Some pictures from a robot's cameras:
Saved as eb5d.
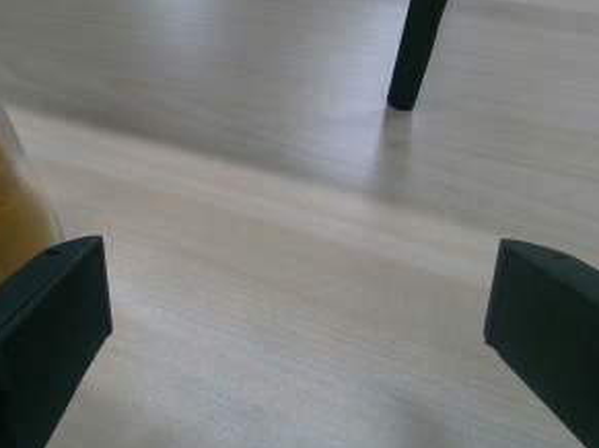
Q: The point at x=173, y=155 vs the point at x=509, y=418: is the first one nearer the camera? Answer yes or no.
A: no
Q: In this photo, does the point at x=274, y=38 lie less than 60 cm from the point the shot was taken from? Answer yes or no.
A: yes
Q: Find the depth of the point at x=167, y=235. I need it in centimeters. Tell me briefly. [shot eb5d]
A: 18.8 cm or so.
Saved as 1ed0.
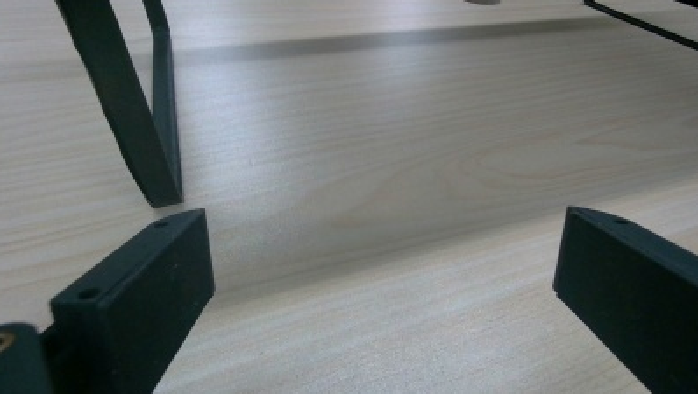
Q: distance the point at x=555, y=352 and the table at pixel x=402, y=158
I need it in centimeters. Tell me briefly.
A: Close to 12.1 cm.
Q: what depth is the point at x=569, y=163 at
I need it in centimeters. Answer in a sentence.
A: The camera is 22.6 cm from the point at x=569, y=163.
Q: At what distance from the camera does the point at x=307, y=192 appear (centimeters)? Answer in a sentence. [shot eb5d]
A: The camera is 21.1 cm from the point at x=307, y=192.
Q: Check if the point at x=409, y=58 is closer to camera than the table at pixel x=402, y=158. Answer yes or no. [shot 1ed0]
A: no
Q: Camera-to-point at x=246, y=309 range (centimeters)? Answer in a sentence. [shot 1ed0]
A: The point at x=246, y=309 sits about 14.5 cm away.
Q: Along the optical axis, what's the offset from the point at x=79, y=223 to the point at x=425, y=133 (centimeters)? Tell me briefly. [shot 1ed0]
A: 6.8 cm more distance.
